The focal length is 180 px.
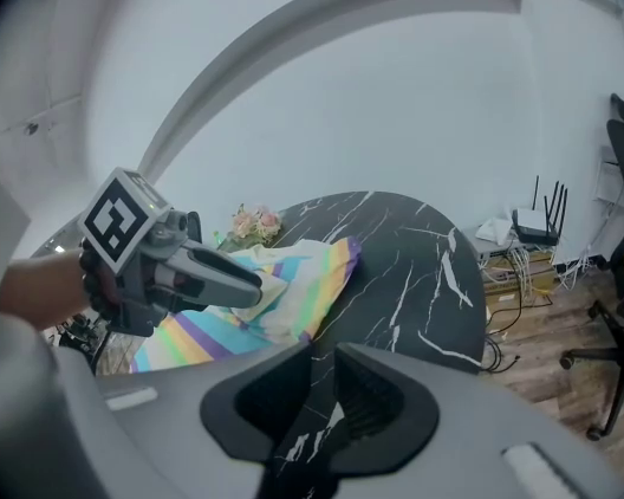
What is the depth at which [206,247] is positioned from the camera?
0.717 feet

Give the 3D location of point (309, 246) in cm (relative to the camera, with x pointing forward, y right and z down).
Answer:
(36.0, -0.6, -0.6)

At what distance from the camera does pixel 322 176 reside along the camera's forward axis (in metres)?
0.88

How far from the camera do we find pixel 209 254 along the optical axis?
21.8 centimetres

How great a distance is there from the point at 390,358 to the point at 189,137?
150.9 cm

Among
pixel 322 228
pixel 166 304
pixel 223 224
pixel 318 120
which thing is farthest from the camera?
pixel 223 224

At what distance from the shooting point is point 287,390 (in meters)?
0.08

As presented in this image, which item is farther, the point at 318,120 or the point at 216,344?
the point at 318,120

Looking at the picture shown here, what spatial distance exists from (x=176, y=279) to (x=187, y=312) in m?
0.29

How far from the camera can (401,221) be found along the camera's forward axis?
1.042ft

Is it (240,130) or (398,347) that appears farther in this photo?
(240,130)

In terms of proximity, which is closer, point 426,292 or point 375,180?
point 426,292

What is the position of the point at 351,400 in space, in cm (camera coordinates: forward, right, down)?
(7.9, 2.1, 8.4)

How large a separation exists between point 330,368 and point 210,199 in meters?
1.44

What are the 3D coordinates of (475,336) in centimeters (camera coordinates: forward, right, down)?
(11.6, 15.0, 8.0)

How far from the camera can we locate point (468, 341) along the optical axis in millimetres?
116

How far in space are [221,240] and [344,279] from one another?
0.93 metres

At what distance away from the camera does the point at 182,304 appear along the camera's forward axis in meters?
0.18

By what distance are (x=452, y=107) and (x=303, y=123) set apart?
0.65 meters

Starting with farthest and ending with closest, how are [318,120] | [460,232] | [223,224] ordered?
[223,224] > [318,120] > [460,232]

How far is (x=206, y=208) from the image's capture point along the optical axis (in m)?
1.34

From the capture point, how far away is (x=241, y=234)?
49.6cm

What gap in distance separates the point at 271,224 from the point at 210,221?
1183 millimetres
